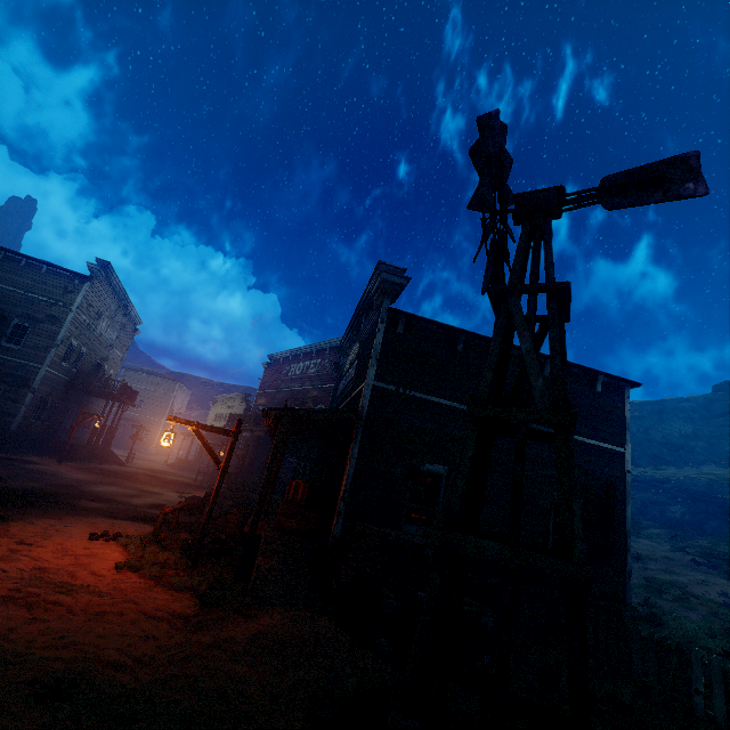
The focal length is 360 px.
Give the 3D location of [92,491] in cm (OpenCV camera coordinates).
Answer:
(-1090, 505, 1462)

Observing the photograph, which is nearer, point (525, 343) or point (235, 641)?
point (525, 343)

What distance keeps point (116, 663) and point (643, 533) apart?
42.1 metres

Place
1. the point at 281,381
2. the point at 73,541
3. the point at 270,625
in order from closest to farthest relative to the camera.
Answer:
the point at 270,625 → the point at 73,541 → the point at 281,381

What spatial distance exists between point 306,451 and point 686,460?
191 ft

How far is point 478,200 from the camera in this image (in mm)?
4867

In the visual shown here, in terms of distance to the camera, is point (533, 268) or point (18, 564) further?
point (18, 564)

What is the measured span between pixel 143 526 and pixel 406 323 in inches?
384

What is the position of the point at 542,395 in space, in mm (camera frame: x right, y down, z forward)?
(1978, 337, 4070)

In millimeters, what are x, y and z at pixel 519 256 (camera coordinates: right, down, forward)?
(2180, -1536, 5148)

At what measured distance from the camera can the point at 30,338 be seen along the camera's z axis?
71.6ft

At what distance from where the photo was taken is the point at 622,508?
10.2 metres

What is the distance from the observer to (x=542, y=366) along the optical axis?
10.8 m

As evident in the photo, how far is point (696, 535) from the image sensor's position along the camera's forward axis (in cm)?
3297

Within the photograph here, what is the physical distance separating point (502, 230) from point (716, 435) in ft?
232

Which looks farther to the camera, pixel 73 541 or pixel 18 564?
pixel 73 541

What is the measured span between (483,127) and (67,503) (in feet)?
48.9

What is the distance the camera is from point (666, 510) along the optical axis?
125 feet

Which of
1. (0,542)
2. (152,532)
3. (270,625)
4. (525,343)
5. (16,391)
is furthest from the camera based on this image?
(16,391)

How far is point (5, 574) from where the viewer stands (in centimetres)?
580

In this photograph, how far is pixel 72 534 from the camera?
8.59m

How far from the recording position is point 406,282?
1018cm

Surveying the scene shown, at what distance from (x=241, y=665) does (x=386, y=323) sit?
7.68 metres
